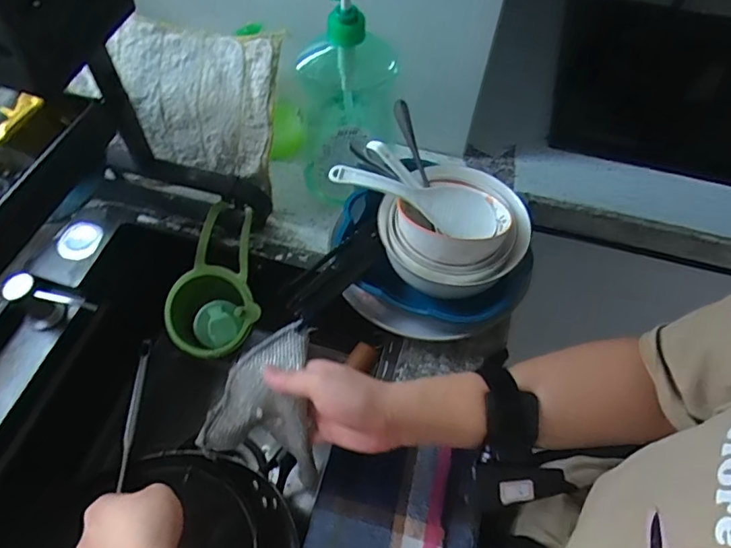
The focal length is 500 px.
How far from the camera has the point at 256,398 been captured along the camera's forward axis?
0.404 metres

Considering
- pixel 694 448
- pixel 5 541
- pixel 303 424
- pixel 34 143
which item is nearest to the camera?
pixel 694 448

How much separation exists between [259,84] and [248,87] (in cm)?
1.2

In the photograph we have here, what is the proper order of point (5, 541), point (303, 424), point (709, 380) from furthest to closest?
point (5, 541)
point (303, 424)
point (709, 380)

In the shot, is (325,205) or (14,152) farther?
(325,205)

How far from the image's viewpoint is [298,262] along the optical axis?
59.7 cm

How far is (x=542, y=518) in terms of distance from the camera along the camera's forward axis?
1.314 feet

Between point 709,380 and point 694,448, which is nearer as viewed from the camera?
point 694,448

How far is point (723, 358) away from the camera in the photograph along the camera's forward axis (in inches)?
10.96

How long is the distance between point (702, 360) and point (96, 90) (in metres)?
0.533

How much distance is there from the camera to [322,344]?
0.730 metres

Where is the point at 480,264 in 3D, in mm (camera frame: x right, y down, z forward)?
(109, -9, 472)

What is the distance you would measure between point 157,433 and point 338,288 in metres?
0.484

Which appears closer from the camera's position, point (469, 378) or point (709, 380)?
point (709, 380)

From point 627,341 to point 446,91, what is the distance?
1.740 ft

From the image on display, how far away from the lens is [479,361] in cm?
53.1

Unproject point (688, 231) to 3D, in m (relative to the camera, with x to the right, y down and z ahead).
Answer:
(0.412, -0.054, 0.634)

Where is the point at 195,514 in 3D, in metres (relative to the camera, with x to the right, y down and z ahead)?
(-0.205, 0.291, 0.601)

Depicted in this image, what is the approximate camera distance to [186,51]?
20.59 inches

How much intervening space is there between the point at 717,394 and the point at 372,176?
329mm

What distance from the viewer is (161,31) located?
0.518 m

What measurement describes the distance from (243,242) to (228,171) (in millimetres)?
85

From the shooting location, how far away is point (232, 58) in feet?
1.712
